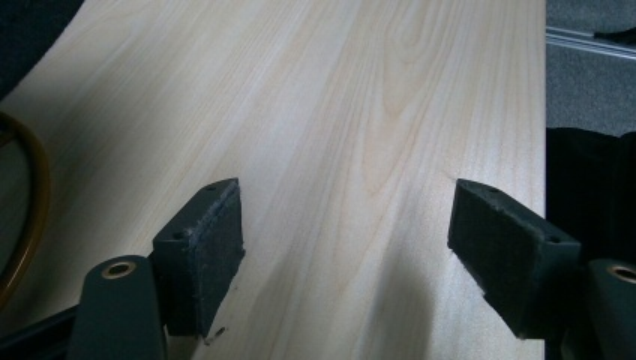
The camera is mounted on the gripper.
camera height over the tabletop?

The camera is 12.4 cm above the tabletop.

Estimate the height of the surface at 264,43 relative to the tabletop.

The surface at 264,43 is 0.0 cm above the tabletop.

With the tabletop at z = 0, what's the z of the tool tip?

To bring its tips level with the tabletop, the hand must descend 2.1 cm.

